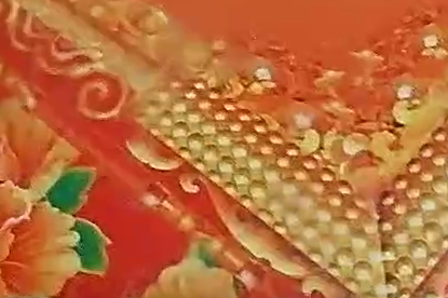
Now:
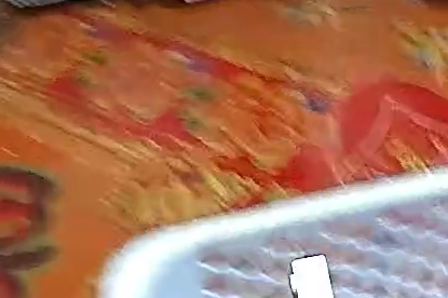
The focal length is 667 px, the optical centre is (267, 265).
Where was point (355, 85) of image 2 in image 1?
out of view
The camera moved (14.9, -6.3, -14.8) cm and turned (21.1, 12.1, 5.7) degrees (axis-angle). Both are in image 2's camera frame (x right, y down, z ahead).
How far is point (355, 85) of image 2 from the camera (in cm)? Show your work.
In image 1: out of view, so can't triangulate
Depth ≈ 48.7 cm
